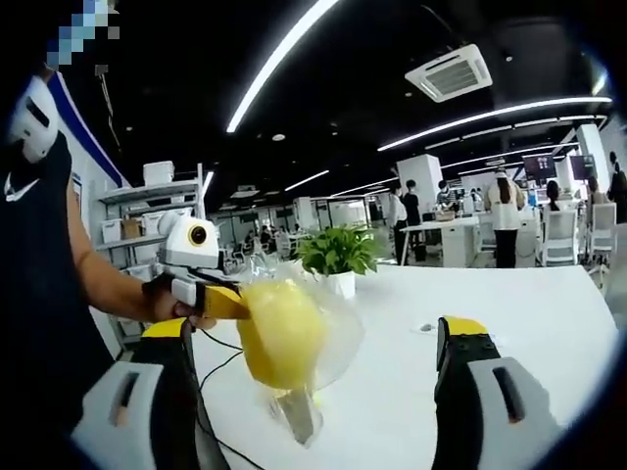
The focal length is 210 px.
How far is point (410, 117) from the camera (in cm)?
293.7
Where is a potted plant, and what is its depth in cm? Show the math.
Position in the image: (336, 254)
Edge pixels: (318, 234), (364, 275)
Size in pixels = √((364 − 318)² + (275 − 234)²) = 62 px
True size ≈ 26.3 cm
Depth = focal length × true size ÷ size in pixels = 210 × 26.3 ÷ 62 = 89.1 cm
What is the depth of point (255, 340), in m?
0.124
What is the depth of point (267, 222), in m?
5.524
